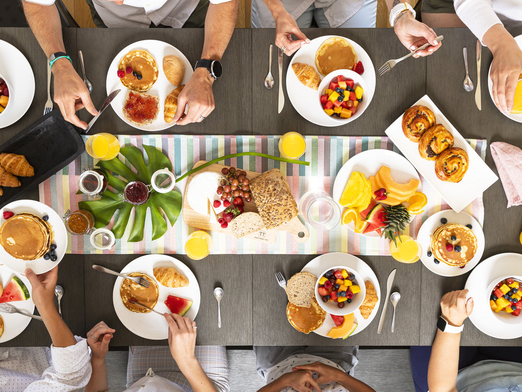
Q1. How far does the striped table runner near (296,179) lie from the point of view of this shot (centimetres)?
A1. Roughly 115.6 centimetres from the viewpoint.

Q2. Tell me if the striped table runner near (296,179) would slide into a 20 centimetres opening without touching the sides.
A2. no

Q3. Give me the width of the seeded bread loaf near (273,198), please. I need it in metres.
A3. 0.103 metres or so.

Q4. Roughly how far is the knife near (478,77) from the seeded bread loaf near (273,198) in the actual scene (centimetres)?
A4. Approximately 69.9 centimetres.

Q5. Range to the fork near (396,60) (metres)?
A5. The camera is 1.105 metres from the fork near (396,60).

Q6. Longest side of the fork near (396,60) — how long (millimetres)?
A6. That's around 211 millimetres.

